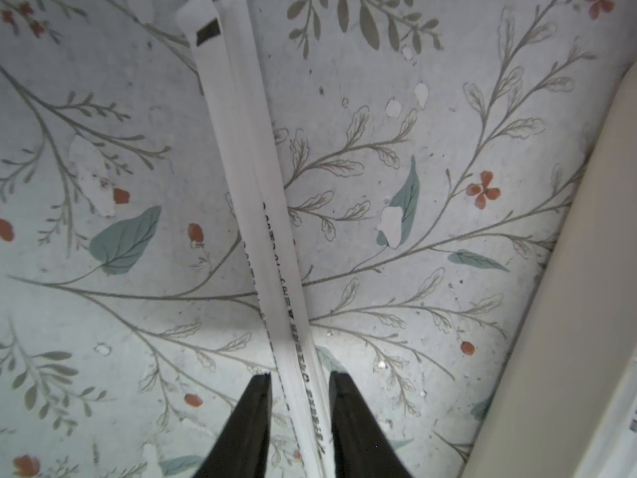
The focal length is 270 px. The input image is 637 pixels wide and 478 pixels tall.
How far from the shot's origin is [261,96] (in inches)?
3.67

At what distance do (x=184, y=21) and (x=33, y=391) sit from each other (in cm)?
14.8

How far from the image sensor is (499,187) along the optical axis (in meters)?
0.114

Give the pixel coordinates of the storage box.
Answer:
[614,206]

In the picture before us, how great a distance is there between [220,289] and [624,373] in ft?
0.441

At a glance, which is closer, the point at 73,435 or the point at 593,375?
the point at 593,375

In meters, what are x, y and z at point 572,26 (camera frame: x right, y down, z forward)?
(0.097, -0.076, 0.105)

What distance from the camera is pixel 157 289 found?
103mm

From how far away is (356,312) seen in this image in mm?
117

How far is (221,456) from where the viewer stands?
6.0 centimetres

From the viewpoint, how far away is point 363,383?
0.124 meters

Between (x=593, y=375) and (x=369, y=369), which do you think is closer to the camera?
(x=593, y=375)

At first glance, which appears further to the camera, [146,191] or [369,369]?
[369,369]

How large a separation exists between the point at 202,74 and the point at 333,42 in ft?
0.153

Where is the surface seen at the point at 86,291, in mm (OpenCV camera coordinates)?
(-90, 19, 101)

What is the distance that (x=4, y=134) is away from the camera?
0.284 feet

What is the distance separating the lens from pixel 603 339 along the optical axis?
92 mm

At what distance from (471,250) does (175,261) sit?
0.122m
